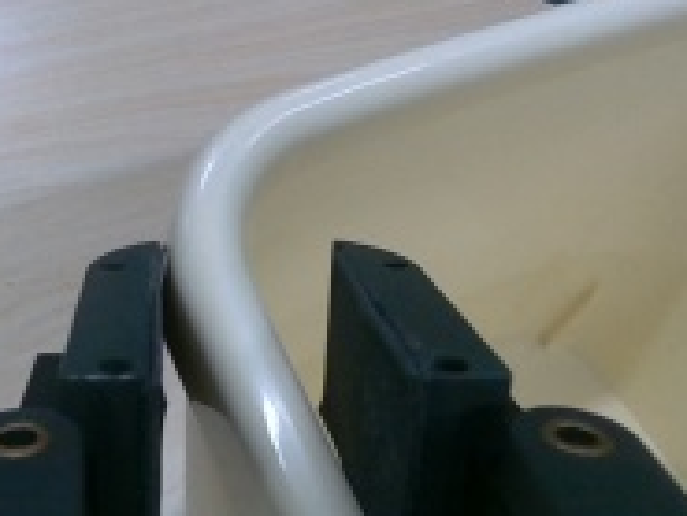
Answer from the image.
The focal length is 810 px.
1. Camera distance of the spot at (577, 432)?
7.5 cm
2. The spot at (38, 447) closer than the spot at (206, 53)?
yes
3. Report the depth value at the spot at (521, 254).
21.2 cm
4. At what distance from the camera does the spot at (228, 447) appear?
8.6 cm
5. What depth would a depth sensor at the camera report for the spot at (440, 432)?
7.6 cm
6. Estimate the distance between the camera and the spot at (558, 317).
25.9 cm
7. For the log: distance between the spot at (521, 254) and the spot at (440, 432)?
14.2 cm
